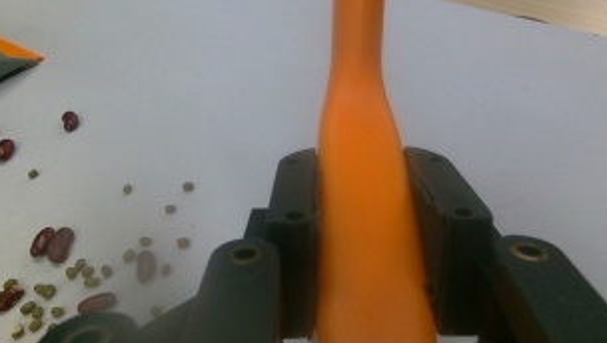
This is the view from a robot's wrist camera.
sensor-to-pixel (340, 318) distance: 74 mm.
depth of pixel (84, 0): 373 mm.
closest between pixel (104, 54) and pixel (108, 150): Pixel (108, 150).
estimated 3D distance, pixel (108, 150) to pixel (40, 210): 45 mm.
